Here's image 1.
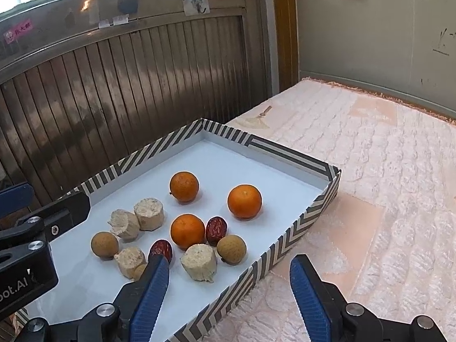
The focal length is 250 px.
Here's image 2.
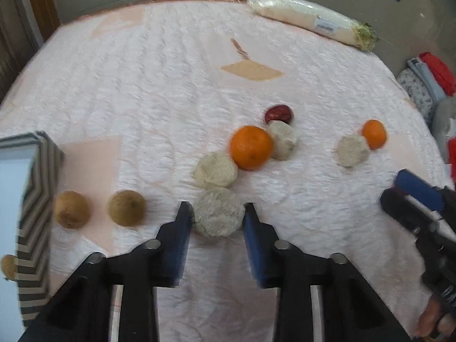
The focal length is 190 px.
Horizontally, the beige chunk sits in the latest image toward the right.
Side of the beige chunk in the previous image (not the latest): left.
